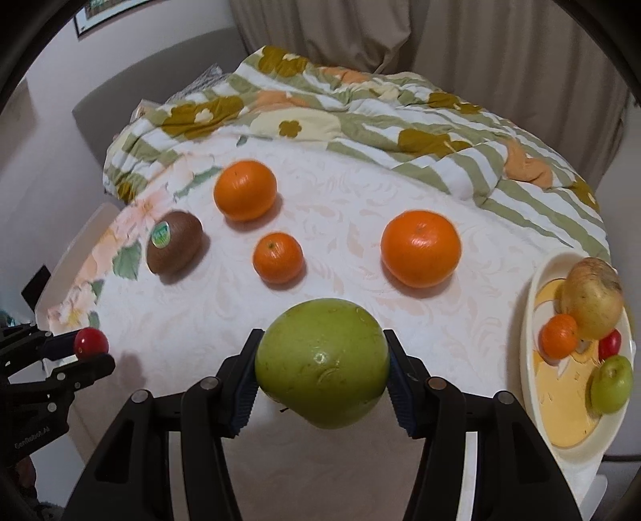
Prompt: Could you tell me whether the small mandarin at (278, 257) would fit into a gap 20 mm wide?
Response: nope

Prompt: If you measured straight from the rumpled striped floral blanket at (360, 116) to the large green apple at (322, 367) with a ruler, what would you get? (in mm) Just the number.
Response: 768

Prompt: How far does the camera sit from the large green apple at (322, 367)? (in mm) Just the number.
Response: 75

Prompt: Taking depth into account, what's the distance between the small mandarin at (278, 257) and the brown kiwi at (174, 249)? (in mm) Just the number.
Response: 93

